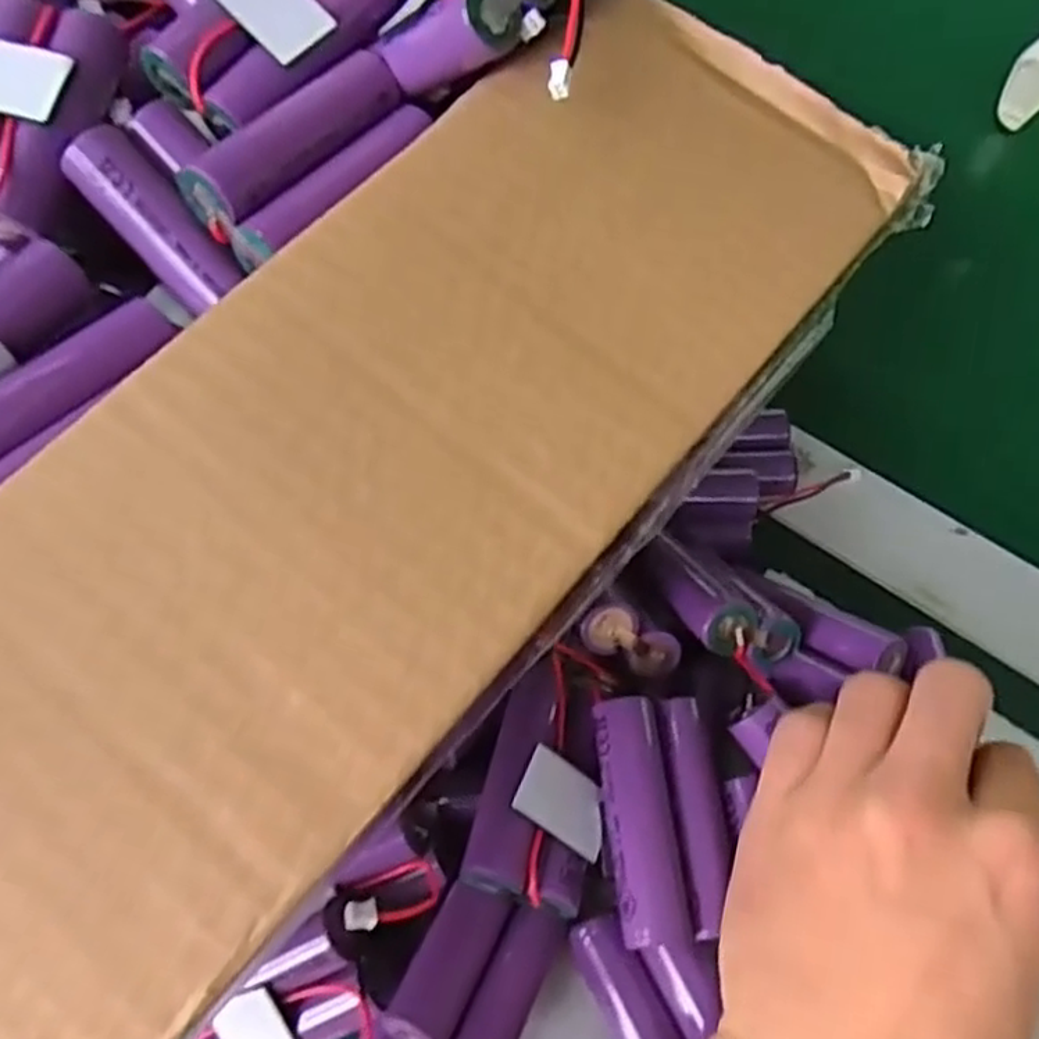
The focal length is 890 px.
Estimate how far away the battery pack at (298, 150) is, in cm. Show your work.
Edge pixels: (208, 228), (394, 76)
Real size ≈ 6.3 cm
Apparent size = √((394 - 208)² + (228 - 76)²) = 240 px
Depth = focal length × real size / apparent size = 890 × 6.3 / 240 = 23.4 cm
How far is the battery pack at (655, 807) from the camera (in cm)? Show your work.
Edge pixels: (642, 695), (670, 939)
Real size ≈ 6.9 cm
Apparent size = √((670 - 642)² + (939 - 695)²) = 246 px
Depth = focal length × real size / apparent size = 890 × 6.9 / 246 = 25.0 cm
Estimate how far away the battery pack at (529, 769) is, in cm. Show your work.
Edge pixels: (555, 653), (485, 894)
Real size ≈ 7.4 cm
Apparent size = √((555 - 485)² + (894 - 653)²) = 251 px
Depth = focal length × real size / apparent size = 890 × 7.4 / 251 = 26.2 cm
